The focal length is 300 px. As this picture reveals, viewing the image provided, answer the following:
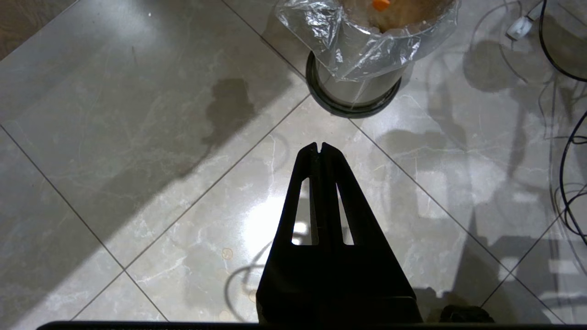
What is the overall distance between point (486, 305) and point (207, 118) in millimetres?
755

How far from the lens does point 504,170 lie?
2.277ft

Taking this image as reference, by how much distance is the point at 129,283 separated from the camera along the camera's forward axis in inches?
25.65

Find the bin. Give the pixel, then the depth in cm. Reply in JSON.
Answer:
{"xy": [355, 59], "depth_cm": 42.0}

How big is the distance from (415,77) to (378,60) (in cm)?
37.4

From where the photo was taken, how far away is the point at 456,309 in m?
0.625

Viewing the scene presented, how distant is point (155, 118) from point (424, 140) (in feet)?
2.110

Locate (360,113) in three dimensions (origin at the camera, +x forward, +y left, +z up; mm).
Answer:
(711, -159, 137)

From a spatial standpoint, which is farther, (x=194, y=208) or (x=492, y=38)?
(x=492, y=38)

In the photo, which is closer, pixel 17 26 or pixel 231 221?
pixel 231 221

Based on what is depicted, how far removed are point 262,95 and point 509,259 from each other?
0.678 m

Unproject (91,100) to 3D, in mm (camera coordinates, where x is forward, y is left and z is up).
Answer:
(720, 488, 172)

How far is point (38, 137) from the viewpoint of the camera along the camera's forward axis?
2.309 feet

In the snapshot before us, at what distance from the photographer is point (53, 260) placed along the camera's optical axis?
65.7cm

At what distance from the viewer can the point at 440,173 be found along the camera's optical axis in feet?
2.275

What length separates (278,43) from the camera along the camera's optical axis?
0.748m

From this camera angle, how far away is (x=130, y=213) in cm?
67.5

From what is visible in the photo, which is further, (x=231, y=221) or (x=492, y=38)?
(x=492, y=38)
